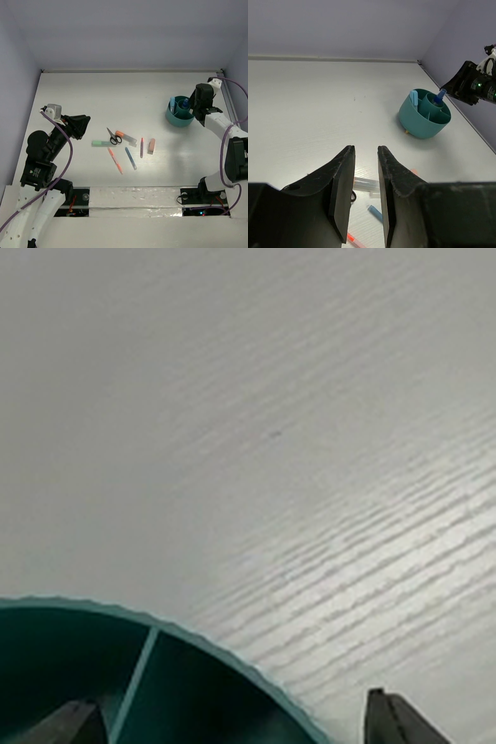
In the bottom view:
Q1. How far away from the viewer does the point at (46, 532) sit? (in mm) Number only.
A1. 295

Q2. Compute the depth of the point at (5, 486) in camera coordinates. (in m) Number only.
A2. 0.302

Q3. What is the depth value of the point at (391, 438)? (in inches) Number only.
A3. 11.2

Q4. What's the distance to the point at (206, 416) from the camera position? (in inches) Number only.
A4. 11.7

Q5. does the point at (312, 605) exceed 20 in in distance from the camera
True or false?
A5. False.

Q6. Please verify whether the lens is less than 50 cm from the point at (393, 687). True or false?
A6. True.

